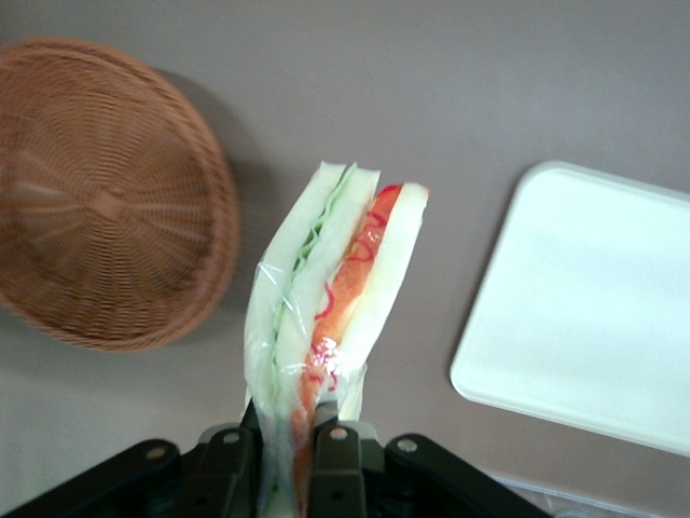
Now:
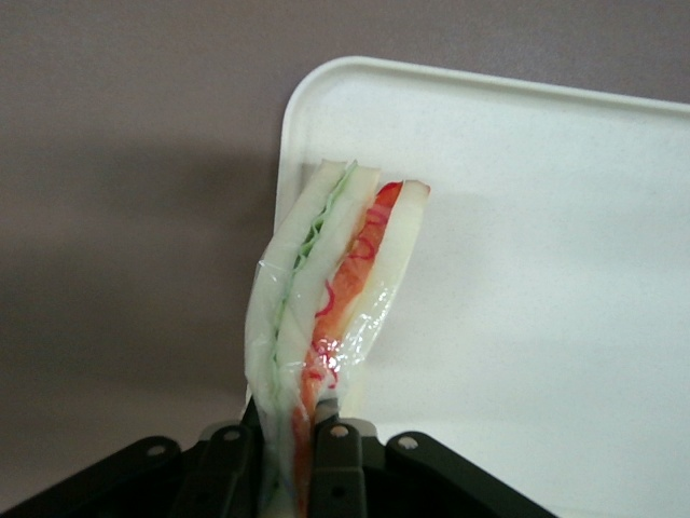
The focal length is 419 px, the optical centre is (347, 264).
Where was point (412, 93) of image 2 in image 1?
[583, 180]
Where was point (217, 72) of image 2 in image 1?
[485, 157]
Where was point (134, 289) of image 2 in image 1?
hidden
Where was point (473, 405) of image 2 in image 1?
[578, 348]
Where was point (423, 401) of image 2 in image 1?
[551, 343]
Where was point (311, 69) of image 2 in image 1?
[533, 162]
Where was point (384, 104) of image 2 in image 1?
[567, 184]
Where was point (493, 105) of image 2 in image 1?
[622, 191]
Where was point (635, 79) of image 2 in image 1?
out of view
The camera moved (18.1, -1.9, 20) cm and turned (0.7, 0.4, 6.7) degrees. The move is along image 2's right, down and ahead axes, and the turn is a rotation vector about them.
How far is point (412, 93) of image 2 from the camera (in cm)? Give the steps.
In image 1: (583, 180)
Lens distortion: small
Without the rotation = (583, 180) rotated by (-0.7, -0.4, -6.7) degrees = (568, 159)
Parallax in x = 568 - 412 = 156 px
Pixels from centre = 568 - 347 = 221 px
Depth = (focal length · move right - pixels from centre · move ahead) / parallax = (419 · 18.1 - 221 · 20) / 156 = (7583.9 - 4420) / 156 = 3163.9 / 156 = 20.3 cm
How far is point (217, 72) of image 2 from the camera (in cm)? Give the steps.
In image 1: (485, 157)
Lens distortion: small
Without the rotation = (485, 157) rotated by (-0.7, -0.4, -6.7) degrees = (468, 148)
Parallax in x = 468 - 217 = 251 px
Pixels from centre = 468 - 347 = 121 px
Depth = (focal length · move right - pixels from centre · move ahead) / parallax = (419 · 18.1 - 121 · 20) / 251 = (7583.9 - 2420) / 251 = 5163.9 / 251 = 20.6 cm
